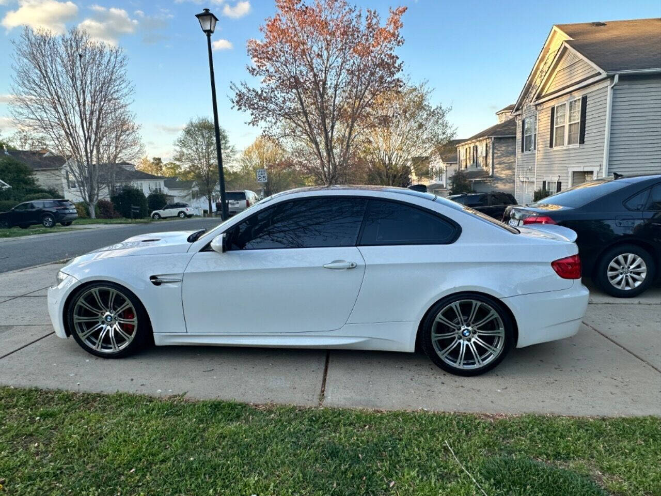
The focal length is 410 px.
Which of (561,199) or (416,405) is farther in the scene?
(561,199)

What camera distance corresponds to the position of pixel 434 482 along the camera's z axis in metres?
2.19

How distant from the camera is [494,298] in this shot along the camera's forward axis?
3.36 m

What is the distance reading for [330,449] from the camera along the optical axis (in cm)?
247

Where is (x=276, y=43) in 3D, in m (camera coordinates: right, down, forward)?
(-2.07, -7.86, 15.93)

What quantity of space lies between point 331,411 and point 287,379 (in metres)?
0.63

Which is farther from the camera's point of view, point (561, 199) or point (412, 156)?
point (412, 156)

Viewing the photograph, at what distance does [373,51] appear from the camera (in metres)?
16.4

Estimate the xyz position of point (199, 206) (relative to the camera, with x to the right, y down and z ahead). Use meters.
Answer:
(-17.43, -5.54, 55.25)

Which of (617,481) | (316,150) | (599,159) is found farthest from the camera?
(316,150)

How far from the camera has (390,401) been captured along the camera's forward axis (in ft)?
10.1

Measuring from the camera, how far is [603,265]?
18.4ft

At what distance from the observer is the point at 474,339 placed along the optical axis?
3.43 m

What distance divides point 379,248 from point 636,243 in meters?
4.33

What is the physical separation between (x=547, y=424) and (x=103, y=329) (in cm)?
367

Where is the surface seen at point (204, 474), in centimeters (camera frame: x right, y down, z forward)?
(-69, 123, 227)

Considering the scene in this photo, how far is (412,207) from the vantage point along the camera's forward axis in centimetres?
351

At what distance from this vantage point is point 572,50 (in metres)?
14.8

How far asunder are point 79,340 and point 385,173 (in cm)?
2342

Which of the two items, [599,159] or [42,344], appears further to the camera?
[599,159]

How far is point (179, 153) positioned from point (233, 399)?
48983 mm

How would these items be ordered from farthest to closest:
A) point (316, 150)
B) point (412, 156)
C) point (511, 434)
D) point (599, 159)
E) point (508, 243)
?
point (412, 156)
point (316, 150)
point (599, 159)
point (508, 243)
point (511, 434)

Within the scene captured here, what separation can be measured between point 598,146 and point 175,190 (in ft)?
214
